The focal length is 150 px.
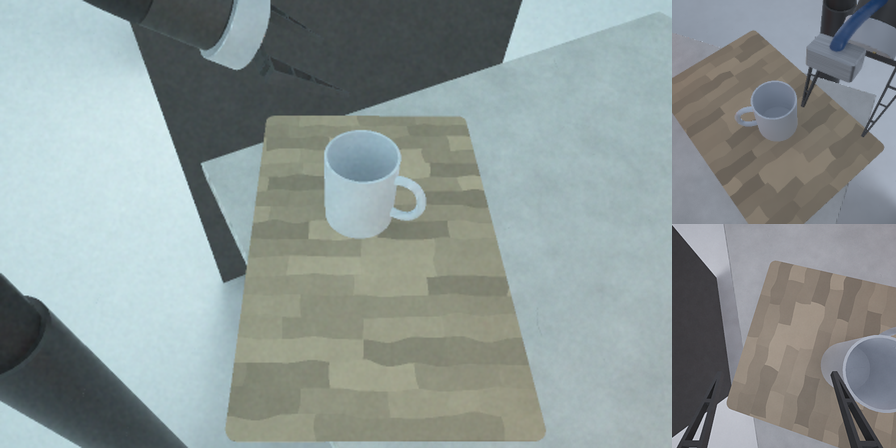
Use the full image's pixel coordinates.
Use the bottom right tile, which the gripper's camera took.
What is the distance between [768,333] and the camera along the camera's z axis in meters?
0.264

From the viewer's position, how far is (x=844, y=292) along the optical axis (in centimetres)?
27.6

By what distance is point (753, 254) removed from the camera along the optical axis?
0.287 m

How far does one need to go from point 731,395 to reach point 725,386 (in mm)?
746

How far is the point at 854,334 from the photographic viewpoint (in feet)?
0.871

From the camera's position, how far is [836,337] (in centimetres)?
26.4

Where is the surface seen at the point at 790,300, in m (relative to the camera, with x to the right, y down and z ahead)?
(0.010, -0.065, 0.272)

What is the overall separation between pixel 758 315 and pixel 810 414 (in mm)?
191

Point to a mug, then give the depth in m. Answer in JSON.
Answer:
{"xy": [877, 369], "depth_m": 0.235}

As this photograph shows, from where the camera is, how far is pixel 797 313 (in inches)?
10.60

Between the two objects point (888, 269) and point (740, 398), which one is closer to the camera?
point (740, 398)

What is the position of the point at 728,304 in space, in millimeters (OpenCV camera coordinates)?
(-426, -237, 1090)

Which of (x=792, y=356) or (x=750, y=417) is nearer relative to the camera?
(x=792, y=356)

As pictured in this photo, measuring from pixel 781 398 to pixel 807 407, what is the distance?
0.150ft

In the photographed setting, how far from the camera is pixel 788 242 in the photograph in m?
0.290

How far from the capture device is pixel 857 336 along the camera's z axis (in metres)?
0.265

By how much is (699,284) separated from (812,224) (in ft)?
2.489
